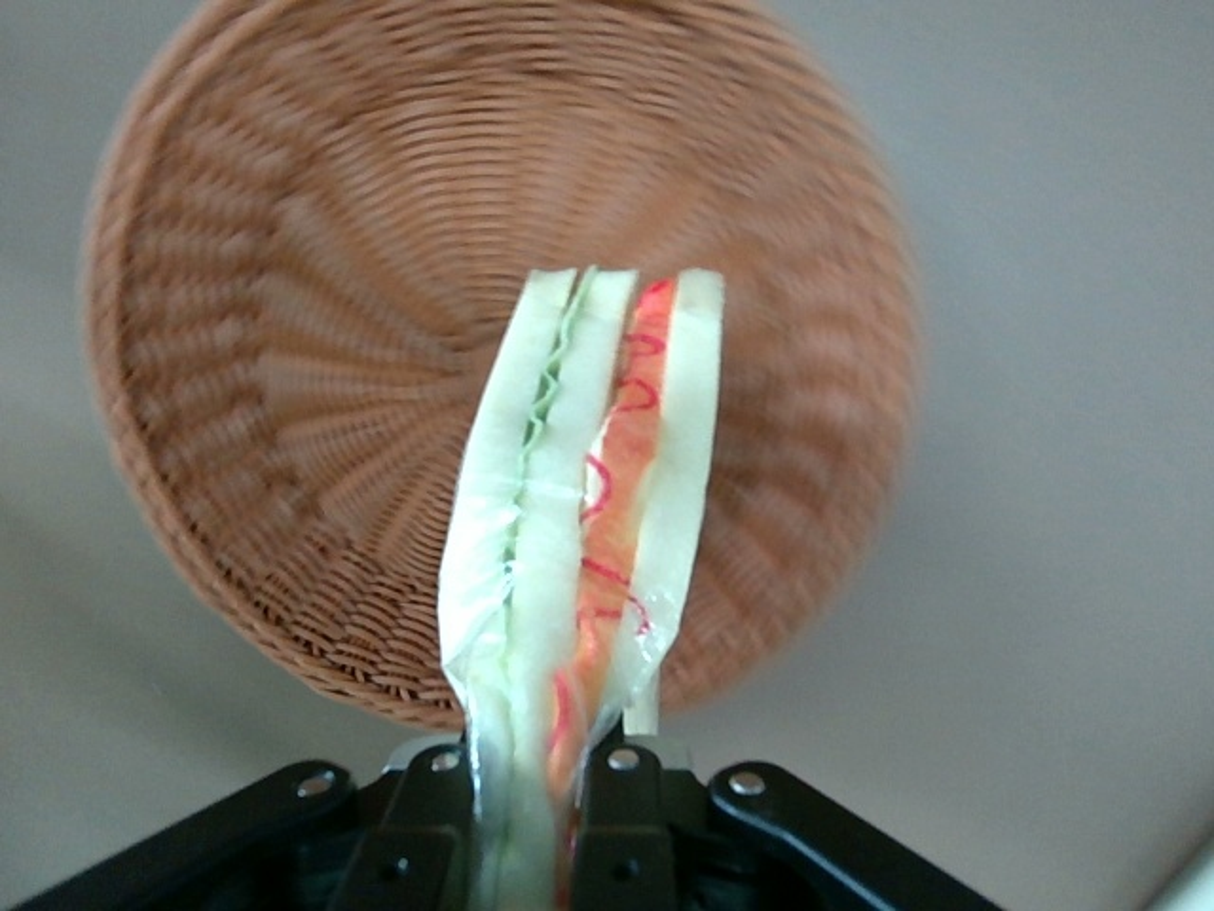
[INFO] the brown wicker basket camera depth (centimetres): 29.0
